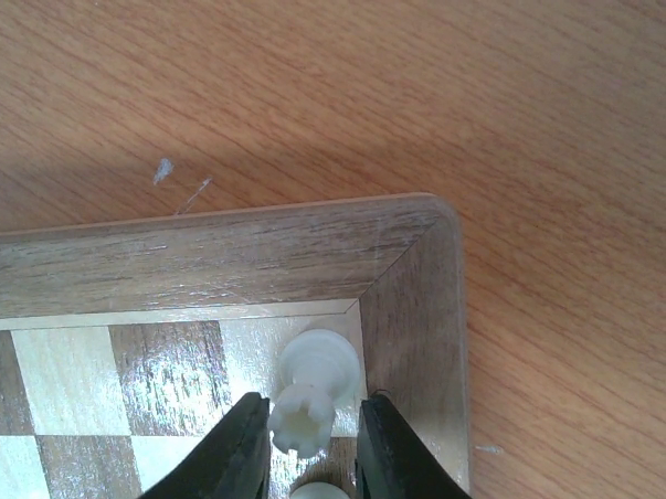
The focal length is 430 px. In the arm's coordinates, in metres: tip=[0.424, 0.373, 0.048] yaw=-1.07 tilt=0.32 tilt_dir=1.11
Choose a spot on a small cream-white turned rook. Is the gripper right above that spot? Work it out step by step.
Small cream-white turned rook: pixel (304, 417)
Going straight down, the gripper lands at: (322, 404)
Offset right in the picture ≈ 0.001 m
Offset up in the picture ≈ 0.013 m, ignoring height (the point only appears below the landing spot because of the viewpoint)
Picture right, in the arm's axes = (cos(yaw), sin(yaw)) = (cos(-1.07), sin(-1.07)) = (0.480, -0.877)
Picture up, in the arm's axes = (-sin(yaw), cos(yaw)) = (0.877, 0.480)
Move = offset right * picture right + offset up * picture up = 0.001 * (0.480, -0.877) + 0.013 * (0.877, 0.480) = (0.012, 0.005) m
Target = tip + move = (0.424, 0.373) + (0.012, 0.005) = (0.436, 0.378) m
Distance to move = sqrt(0.012^2 + 0.005^2) = 0.013 m
Lined up (within 0.02 m)? 0.013 < 0.02, so yes
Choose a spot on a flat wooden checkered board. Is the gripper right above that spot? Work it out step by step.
Flat wooden checkered board: pixel (180, 259)
Going straight down, the gripper lands at: (322, 404)
Offset right in the picture ≈ -0.034 m
Offset up in the picture ≈ 0.033 m
Picture right, in the arm's axes = (cos(yaw), sin(yaw)) = (cos(-1.07), sin(-1.07)) = (0.480, -0.877)
Picture up, in the arm's axes = (-sin(yaw), cos(yaw)) = (0.877, 0.480)
Move = offset right * picture right + offset up * picture up = -0.034 * (0.480, -0.877) + 0.033 * (0.877, 0.480) = (0.013, 0.046) m
Target = tip + move = (0.424, 0.373) + (0.013, 0.046) = (0.437, 0.419) m
Distance to move = sqrt(0.013^2 + 0.046^2) = 0.048 m
Lined up (within 0.02 m)? 0.048 >= 0.02, so no
